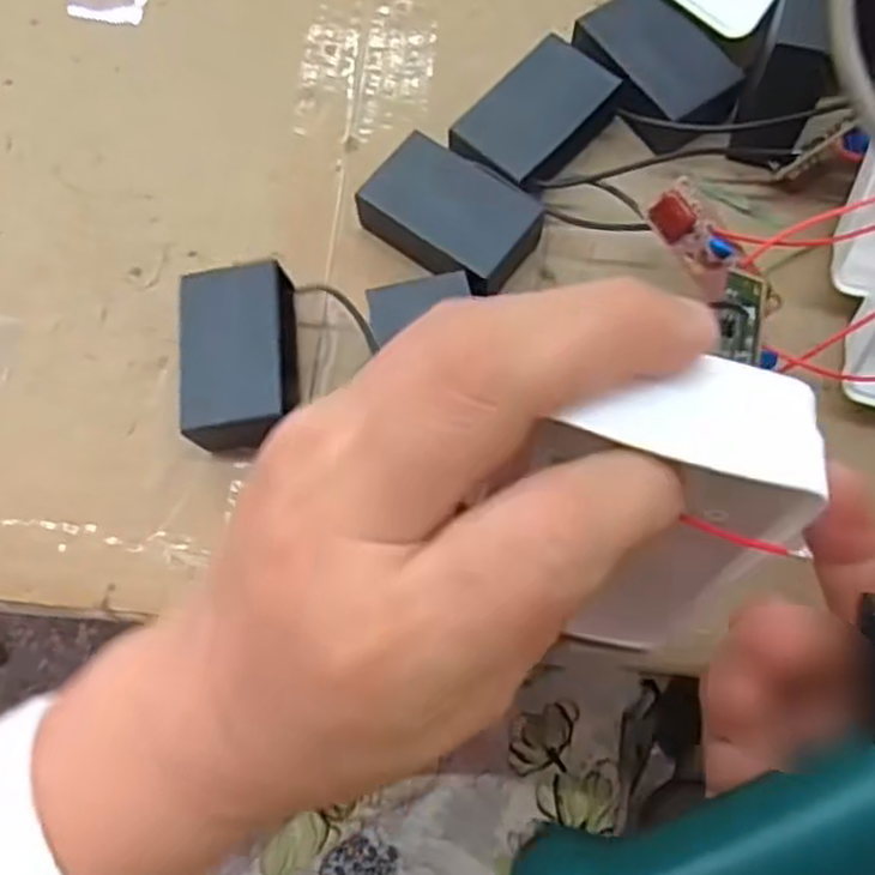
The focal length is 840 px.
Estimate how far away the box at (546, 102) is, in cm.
25.7
